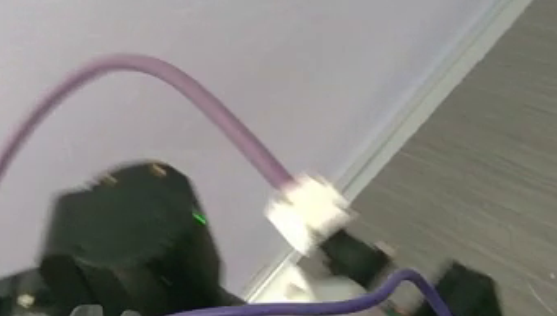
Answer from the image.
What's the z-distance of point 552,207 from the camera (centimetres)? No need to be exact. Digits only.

69

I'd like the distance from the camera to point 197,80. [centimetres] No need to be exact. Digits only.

80

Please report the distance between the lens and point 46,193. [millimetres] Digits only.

739

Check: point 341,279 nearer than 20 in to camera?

Yep.

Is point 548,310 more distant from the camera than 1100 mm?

Nope.

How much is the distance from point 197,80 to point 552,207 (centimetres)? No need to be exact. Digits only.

37

